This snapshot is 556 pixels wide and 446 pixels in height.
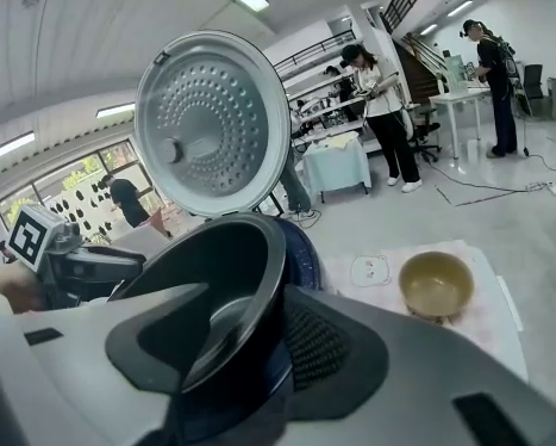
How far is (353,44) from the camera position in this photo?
1188 mm

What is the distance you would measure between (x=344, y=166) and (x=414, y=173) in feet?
2.532

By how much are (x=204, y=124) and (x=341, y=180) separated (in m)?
1.958

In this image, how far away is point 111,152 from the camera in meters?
2.939

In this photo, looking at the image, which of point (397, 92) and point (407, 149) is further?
point (407, 149)

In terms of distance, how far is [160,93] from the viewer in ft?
0.622

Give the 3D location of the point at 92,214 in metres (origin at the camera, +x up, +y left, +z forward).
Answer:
(0.056, 4.037, 2.711)

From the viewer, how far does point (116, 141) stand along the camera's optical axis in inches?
115.56

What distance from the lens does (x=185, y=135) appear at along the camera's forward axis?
22.2 centimetres

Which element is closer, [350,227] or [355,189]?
[350,227]

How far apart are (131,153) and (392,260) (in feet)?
17.083

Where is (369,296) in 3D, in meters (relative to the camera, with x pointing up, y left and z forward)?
(-0.137, -0.171, 0.318)

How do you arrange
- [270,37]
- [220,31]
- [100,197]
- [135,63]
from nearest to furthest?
[220,31], [135,63], [270,37], [100,197]

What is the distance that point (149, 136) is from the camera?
232 millimetres

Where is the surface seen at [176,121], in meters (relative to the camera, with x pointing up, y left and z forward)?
(0.150, 0.148, 0.212)

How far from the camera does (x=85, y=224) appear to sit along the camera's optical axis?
258.9 centimetres

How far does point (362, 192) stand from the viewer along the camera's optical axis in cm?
207.2

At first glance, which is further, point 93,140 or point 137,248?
point 93,140

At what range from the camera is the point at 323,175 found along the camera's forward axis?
1.985m

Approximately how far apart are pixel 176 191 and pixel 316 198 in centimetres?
214.9

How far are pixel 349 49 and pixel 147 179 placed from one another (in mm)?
4846

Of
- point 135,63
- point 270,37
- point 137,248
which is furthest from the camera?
point 270,37

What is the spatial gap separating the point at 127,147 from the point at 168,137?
4.943 meters
